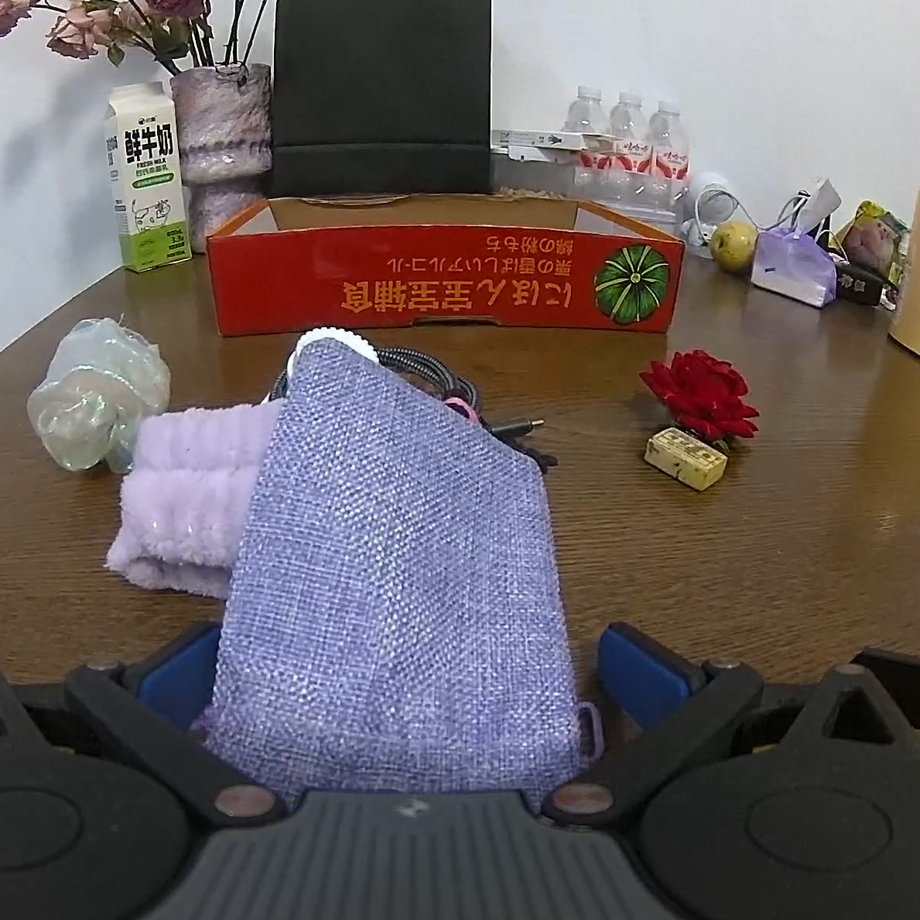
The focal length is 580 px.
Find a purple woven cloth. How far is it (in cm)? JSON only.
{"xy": [395, 646], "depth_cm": 13.5}
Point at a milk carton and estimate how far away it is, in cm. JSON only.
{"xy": [141, 133], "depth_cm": 50.8}
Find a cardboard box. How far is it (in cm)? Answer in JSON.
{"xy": [494, 258], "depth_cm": 35.2}
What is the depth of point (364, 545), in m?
0.15
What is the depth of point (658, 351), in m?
0.36
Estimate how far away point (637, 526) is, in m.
0.21
